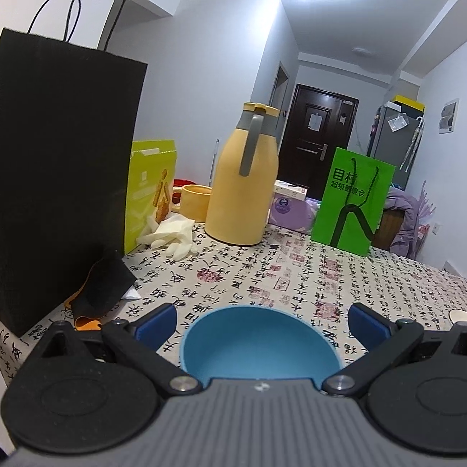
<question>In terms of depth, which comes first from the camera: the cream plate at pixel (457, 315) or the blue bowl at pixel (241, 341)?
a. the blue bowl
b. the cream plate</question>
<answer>a</answer>
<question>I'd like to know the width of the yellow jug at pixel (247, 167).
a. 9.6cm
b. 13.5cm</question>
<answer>b</answer>
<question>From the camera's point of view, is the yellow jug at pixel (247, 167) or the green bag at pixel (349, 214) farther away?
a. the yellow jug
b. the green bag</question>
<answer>b</answer>
